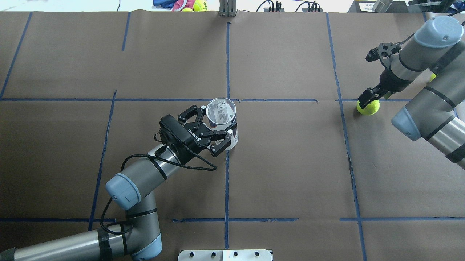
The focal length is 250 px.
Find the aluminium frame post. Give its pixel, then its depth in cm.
(227, 7), 99.1 cm
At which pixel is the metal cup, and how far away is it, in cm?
(380, 6), 107.2 cm
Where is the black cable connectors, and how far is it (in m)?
(314, 7), 1.124 m
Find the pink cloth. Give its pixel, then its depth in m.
(190, 3), 1.154 m
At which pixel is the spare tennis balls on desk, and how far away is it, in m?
(199, 5), 1.112 m
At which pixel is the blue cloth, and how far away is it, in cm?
(165, 4), 117.7 cm
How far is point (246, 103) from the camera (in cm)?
89.4
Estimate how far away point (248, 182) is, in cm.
79.8
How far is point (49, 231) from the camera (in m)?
0.74
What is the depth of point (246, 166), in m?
0.82
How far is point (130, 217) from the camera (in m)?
0.61
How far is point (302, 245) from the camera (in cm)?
73.2
